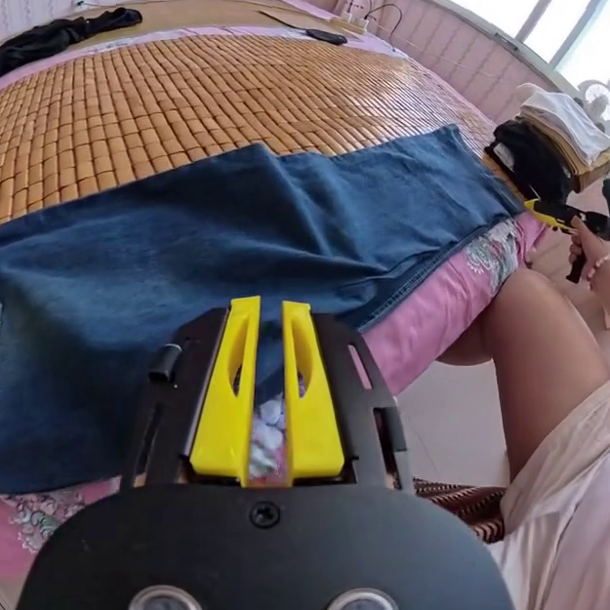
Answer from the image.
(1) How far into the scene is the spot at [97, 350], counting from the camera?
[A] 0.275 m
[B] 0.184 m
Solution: [B]
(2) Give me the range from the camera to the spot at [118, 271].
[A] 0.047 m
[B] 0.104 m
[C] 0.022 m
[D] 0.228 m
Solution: [D]
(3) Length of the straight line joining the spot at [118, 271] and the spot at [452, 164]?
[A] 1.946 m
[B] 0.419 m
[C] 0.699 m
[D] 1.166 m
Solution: [C]
